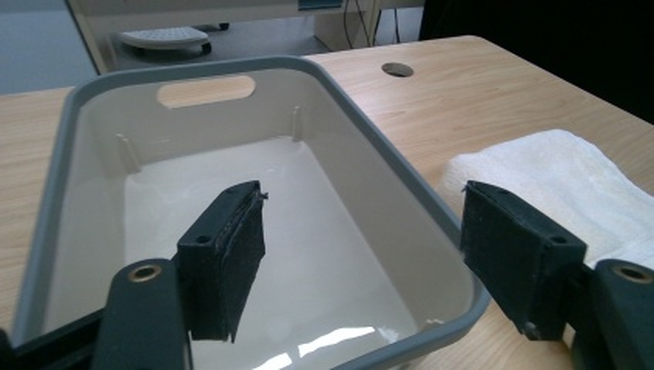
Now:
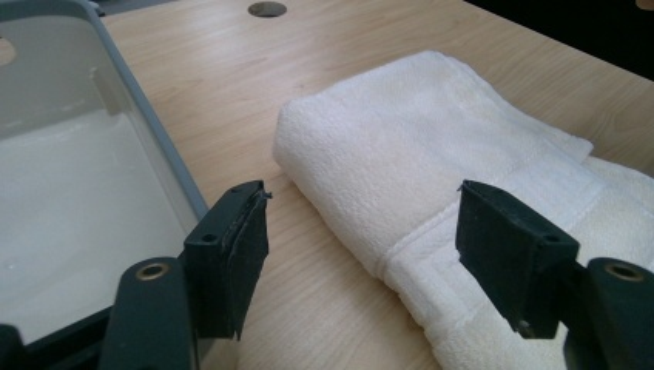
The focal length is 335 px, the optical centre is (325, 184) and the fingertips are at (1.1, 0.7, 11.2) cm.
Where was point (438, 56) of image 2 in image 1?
[570, 135]
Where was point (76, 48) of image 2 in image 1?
[293, 91]
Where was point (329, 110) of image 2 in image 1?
[493, 168]
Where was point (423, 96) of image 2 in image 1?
[560, 166]
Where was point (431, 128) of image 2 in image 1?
[571, 194]
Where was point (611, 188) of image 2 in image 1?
out of view
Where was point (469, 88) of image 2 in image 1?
[598, 165]
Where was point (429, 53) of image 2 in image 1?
[561, 131]
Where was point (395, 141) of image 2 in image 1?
[550, 200]
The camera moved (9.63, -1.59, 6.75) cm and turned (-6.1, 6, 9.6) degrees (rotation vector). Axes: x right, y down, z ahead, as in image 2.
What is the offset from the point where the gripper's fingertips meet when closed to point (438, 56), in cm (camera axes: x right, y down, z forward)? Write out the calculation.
Same point in image 1: (570, 135)
Lens distortion: small
Corrected for the turn = (570, 135) rotated by (6.1, -6, -9.6) degrees = (512, 66)
Disparity in x = 512 - 438 = 74 px
Pixels from centre = 512 - 325 = 187 px
Depth = (focal length * move right - pixels from centre * move ahead) / disparity = (335 * 9.63 - 187 * 6.75) / 74 = (3226.05 - 1262.25) / 74 = 1963.8 / 74 = 26.5 cm
Right of the camera = (x - centre x) * depth / focal length = (438 - 325) * 26.5 / 335 = 8.9 cm
Down from the camera = (y - centre y) * depth / focal length = (56 - 184) * 26.5 / 335 = -10.1 cm
Offset = (right, down, depth) - fingertips = (8.9, -10.1, 26.5) - (1.1, 0.7, 11.2) = (7.8, -10.8, 15.3) cm
Between the fingers? no
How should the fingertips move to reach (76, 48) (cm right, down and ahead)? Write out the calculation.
Same point in image 1: (293, 91)
Lens distortion: small
Corrected for the turn = (293, 91) rotated by (6.1, -6, -9.6) degrees = (236, 59)
Disparity in x = 236 - 76 = 160 px
Pixels from centre = 236 - 325 = -89 px
Depth = (focal length * move right - pixels from centre * move ahead) / disparity = (335 * 9.63 - (-89) * 6.75) / 160 = (3226.05 - (-600.75)) / 160 = 3826.8 / 160 = 23.9 cm
Right of the camera: about -18.0 cm
Down from the camera: about -9.8 cm
Offset = (right, down, depth) - fingertips = (-18.0, -9.8, 23.9) - (1.1, 0.7, 11.2) = (-19.1, -10.5, 12.7) cm
Between the fingers? no
